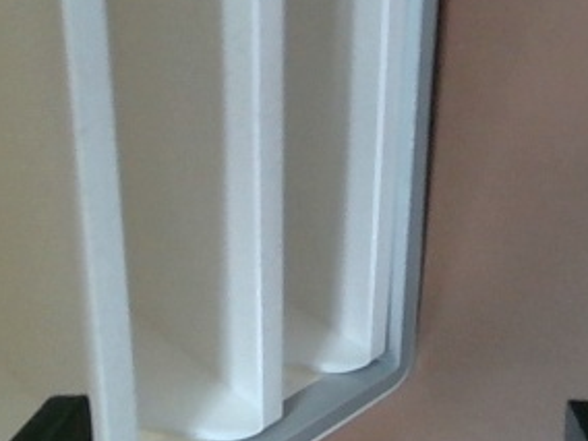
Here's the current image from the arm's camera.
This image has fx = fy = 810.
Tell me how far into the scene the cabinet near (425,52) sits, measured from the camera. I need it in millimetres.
It's roughly 331 millimetres from the lens.
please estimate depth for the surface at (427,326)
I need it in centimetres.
It's roughly 38.6 centimetres from the lens.
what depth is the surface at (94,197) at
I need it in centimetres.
Approximately 26.1 centimetres.
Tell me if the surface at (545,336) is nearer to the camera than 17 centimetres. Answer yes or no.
No.
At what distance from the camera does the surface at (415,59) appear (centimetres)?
32.9 centimetres, roughly.
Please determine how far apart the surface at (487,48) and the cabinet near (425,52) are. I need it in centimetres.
Just about 2.7 centimetres.
